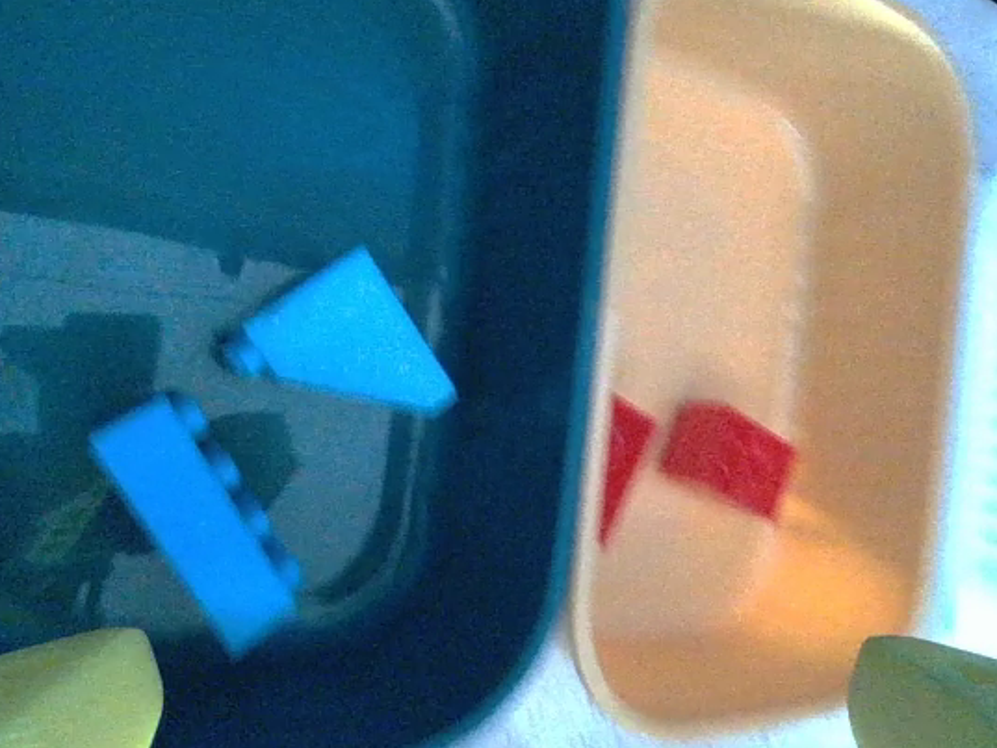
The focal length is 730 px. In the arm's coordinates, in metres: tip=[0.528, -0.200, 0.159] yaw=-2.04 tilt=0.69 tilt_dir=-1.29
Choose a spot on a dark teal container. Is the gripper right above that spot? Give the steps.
Dark teal container: at (531, 240)
Where the gripper would land: (264, 512)
Offset right in the image ≈ 0.067 m
Offset up in the image ≈ 0.079 m
Image right, in the arm's axes = (cos(yaw), sin(yaw)) = (cos(-2.04), sin(-2.04)) = (-0.452, -0.892)
Image up, in the arm's axes = (-sin(yaw), cos(yaw)) = (0.892, -0.452)
Move = offset right × image right + offset up × image up = 0.067 × (-0.452, -0.892) + 0.079 × (0.892, -0.452) = (0.040, -0.095) m
New position = tip + move = (0.528, -0.200) + (0.040, -0.095) = (0.568, -0.295) m
Length of the move = √(0.040² + (-0.095)²) = 0.103 m
Lined up (within 0.02 m)? 0.103 ≥ 0.02, so no
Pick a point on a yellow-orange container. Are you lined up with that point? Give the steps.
Yellow-orange container: at (864, 184)
Where the gripper would land: (264, 512)
Offset right in the image ≈ 0.231 m
Offset up in the image ≈ 0.119 m
Image right, in the arm's axes = (cos(yaw), sin(yaw)) = (cos(-2.04), sin(-2.04)) = (-0.452, -0.892)
Image up, in the arm's axes = (-sin(yaw), cos(yaw)) = (0.892, -0.452)
Move = offset right × image right + offset up × image up = 0.231 × (-0.452, -0.892) + 0.119 × (0.892, -0.452) = (0.002, -0.260) m
New position = tip + move = (0.528, -0.200) + (0.002, -0.260) = (0.530, -0.460) m
Length of the move = √(0.002² + (-0.260)²) = 0.260 m
Lined up (within 0.02 m)? 0.260 ≥ 0.02, so no
